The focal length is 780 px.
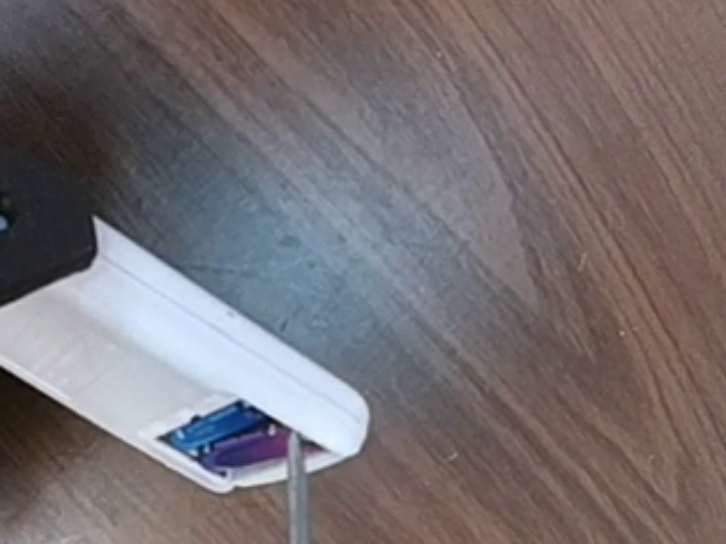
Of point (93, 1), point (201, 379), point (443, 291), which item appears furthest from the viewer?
point (443, 291)

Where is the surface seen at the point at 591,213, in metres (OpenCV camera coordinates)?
(0.061, -0.016, 0.204)

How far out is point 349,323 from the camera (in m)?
0.191

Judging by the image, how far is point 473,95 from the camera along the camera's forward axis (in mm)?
194

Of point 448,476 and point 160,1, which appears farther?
point 448,476

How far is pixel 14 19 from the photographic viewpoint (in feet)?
0.550

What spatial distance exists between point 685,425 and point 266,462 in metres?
0.129

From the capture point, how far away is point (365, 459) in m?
0.195

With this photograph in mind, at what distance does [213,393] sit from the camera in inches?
5.75

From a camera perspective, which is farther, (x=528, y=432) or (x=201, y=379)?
(x=528, y=432)

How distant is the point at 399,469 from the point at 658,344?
0.082 meters

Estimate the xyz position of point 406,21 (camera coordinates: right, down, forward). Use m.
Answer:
(0.011, -0.062, 0.189)

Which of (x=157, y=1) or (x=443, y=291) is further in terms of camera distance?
(x=443, y=291)

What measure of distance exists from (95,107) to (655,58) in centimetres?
14.9

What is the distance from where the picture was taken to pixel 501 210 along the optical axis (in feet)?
0.651

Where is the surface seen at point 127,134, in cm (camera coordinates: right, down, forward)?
(-5.4, -3.3, 17.6)

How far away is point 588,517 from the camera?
8.37 inches

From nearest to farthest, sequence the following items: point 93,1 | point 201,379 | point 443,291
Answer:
1. point 201,379
2. point 93,1
3. point 443,291

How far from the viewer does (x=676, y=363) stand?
21.5 centimetres

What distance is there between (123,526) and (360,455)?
2.49 inches

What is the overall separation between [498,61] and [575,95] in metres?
0.023

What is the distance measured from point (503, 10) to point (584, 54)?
2.5 cm

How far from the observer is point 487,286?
0.199 metres
